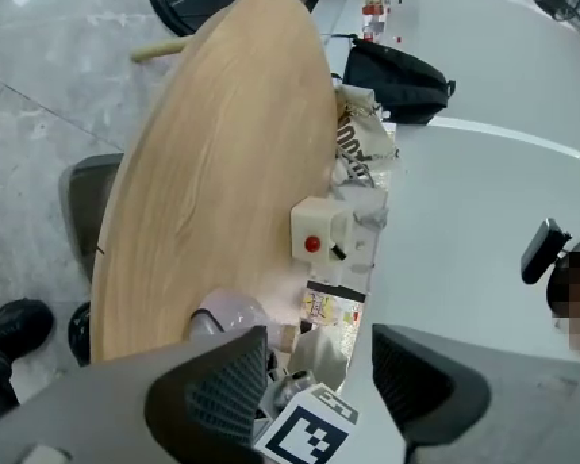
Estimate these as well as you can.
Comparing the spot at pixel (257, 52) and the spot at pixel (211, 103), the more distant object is the spot at pixel (257, 52).
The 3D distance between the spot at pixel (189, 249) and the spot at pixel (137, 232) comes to six centimetres.
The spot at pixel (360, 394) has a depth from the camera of sixty-three centimetres.
